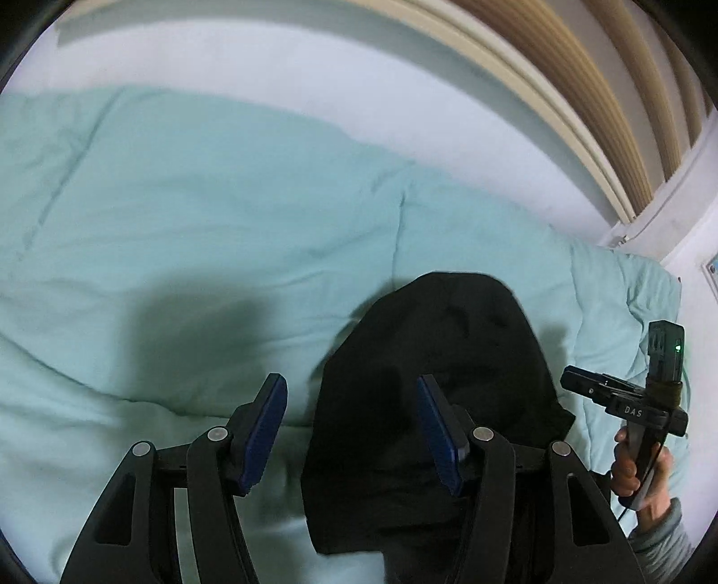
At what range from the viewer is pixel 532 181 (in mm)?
457

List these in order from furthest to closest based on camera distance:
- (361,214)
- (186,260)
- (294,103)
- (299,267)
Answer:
1. (294,103)
2. (361,214)
3. (299,267)
4. (186,260)

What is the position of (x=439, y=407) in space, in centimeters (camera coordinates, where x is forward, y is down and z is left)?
(9.0, 3.6, -2.9)

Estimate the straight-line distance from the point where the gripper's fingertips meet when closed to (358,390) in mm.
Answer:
51

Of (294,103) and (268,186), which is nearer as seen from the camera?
(268,186)

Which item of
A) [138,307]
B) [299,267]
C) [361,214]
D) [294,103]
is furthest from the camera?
[294,103]

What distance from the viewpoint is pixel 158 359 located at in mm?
126

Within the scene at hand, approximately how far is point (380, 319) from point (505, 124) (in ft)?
1.369

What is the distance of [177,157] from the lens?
0.585ft

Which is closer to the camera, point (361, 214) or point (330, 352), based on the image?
point (330, 352)

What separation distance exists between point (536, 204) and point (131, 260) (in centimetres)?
71.3

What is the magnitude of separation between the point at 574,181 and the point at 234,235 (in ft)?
2.311

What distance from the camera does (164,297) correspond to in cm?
14.1

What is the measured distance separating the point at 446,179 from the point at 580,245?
389 mm

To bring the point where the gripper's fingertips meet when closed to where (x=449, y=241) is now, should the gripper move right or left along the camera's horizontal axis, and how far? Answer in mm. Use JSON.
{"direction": "right", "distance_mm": 101}

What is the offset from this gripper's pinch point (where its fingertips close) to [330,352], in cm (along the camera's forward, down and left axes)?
(5.6, -0.2, 1.7)

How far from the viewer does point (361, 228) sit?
0.237m

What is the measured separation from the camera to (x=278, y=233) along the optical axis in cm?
19.8

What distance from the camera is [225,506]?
0.046 meters

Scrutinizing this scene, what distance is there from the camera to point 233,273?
171mm

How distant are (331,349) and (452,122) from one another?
39.2 cm

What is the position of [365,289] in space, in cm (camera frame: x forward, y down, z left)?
(22.0, -1.2, -0.8)

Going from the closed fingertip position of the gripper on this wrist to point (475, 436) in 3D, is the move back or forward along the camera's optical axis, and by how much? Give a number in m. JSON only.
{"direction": "back", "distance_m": 0.058}

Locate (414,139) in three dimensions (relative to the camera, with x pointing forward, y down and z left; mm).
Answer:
(371, -258, -93)

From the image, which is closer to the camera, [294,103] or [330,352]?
[330,352]

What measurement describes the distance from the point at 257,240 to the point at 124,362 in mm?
124

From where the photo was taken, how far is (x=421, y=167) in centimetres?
30.5
